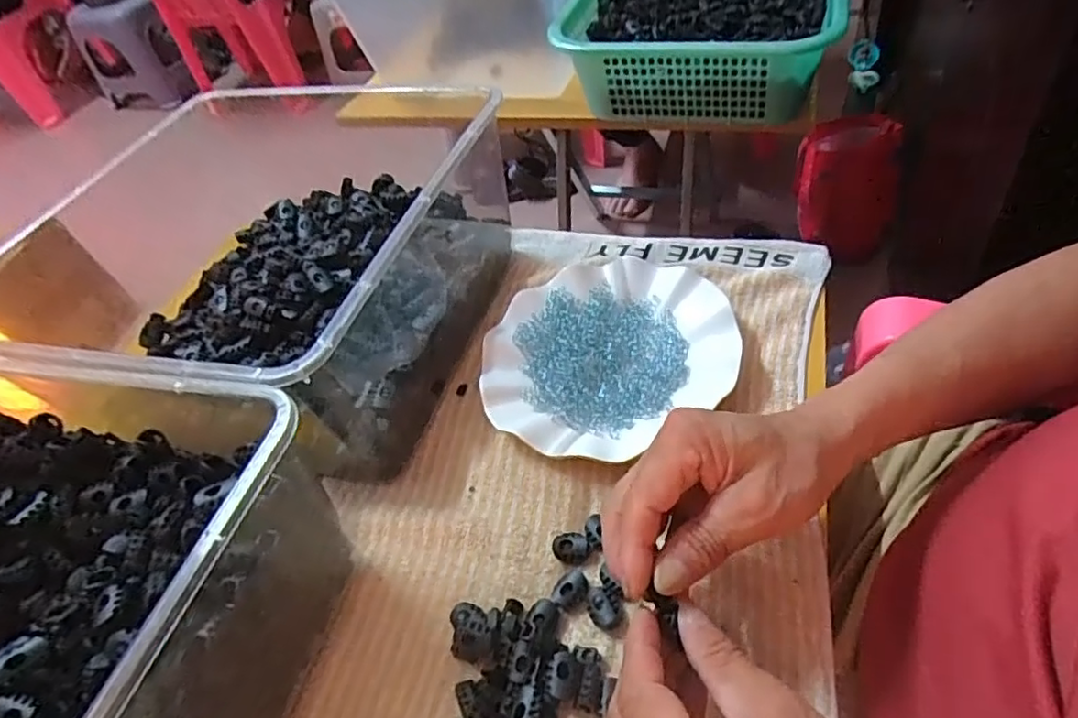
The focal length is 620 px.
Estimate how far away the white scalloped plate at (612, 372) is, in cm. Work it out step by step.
Edge pixels: (482, 359), (741, 359)
Real size ≈ 19.3 cm
Size in the image = 741 − 482 = 259 px
Depth = focal length × real size / size in the image = 620 × 19.3 / 259 = 46.2 cm
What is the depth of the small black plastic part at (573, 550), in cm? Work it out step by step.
Edge pixels: (551, 548), (590, 548)
Real size ≈ 2.3 cm
Size in the image = 590 − 551 = 39 px
Depth = focal length × real size / size in the image = 620 × 2.3 / 39 = 36.6 cm
